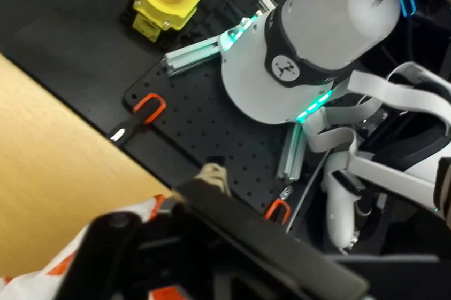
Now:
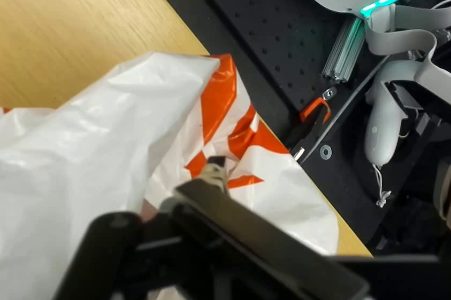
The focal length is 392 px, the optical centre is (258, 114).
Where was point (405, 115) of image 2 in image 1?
[356, 197]
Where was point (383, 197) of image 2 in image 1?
hidden
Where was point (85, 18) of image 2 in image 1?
[64, 185]
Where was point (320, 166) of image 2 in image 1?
hidden
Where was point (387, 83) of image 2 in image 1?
[333, 173]
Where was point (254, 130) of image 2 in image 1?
hidden
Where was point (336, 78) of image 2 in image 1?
[289, 178]
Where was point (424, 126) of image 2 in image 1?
[384, 200]
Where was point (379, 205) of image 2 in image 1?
hidden
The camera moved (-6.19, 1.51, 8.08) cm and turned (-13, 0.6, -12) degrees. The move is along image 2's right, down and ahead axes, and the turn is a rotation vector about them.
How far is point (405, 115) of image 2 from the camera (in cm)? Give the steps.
Match in image 1: (356, 197)
Lens distortion: small
Without the rotation = (356, 197) rotated by (13, -0.6, 12) degrees = (339, 125)
Parallax in x = 339 − 405 = -66 px
Pixels from centre = 339 − 258 = 81 px
Depth = (focal length × move right − pixels from centre × move ahead) ÷ parallax = (392 × (-6.19) − 81 × 8.08) ÷ (-66) = (-2426.48 − 654.48) ÷ (-66) = -3080.96 ÷ (-66) = 46.7 cm
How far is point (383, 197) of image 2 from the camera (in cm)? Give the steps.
Match in image 1: hidden, so can't triangulate
Estimated depth ≈ 52.1 cm
